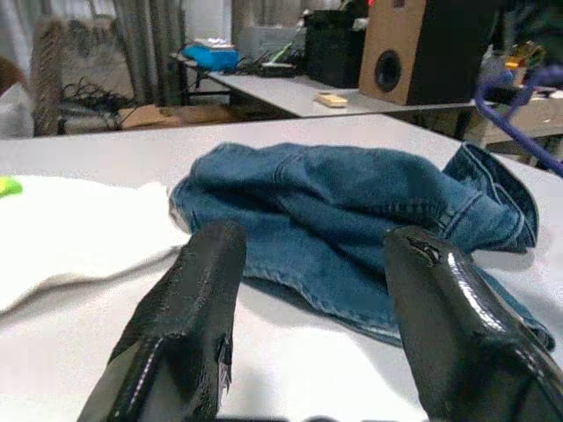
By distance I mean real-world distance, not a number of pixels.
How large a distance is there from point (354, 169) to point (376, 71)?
86.8 cm

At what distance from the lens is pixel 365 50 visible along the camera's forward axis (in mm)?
1103

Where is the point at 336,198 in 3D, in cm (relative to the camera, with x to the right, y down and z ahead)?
(4.9, -1.3, 33.5)

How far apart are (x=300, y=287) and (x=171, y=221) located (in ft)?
0.56

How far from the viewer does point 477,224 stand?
0.26 metres

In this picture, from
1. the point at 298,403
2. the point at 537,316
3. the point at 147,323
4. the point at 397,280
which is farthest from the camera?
the point at 537,316

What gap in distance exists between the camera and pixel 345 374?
242 millimetres

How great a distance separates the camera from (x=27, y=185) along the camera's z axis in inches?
14.48

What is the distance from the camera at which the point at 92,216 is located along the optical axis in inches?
13.79

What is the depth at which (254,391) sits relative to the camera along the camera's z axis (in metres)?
0.23

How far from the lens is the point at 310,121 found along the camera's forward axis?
83.9cm

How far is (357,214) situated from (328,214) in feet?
0.09

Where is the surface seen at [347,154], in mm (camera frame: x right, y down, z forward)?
(61, -56, 344)

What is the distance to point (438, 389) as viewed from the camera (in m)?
0.07

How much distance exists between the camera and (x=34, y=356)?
240 mm

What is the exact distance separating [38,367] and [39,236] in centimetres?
12.1

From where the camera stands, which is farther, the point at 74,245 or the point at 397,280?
the point at 74,245

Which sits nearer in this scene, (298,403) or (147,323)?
(147,323)

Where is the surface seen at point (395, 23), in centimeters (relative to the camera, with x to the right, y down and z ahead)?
(30.4, -52.0, 97.1)

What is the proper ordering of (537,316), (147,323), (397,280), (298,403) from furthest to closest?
(537,316) → (298,403) → (397,280) → (147,323)

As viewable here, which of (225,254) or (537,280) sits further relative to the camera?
(537,280)

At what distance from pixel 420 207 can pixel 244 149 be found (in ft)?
0.85

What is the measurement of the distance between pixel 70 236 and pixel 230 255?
293 millimetres
